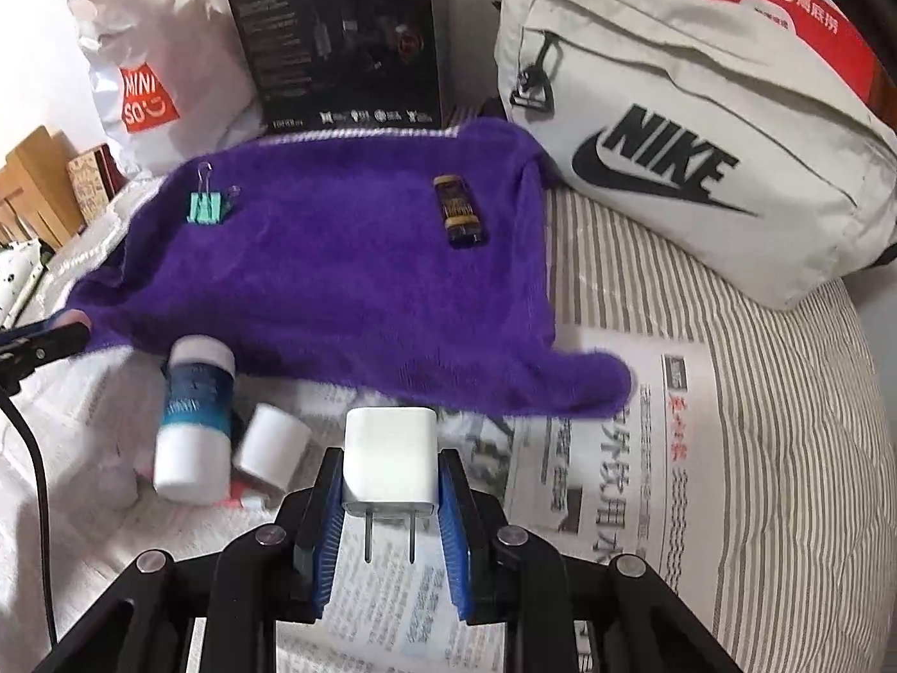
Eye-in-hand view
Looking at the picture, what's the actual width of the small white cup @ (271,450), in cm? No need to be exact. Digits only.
3
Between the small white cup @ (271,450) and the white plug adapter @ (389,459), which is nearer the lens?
white plug adapter
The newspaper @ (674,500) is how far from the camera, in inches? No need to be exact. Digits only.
6
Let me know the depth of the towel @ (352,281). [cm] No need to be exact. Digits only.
24
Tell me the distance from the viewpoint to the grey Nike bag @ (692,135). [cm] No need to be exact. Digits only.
17
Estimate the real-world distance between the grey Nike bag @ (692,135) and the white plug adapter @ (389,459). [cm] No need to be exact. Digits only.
26
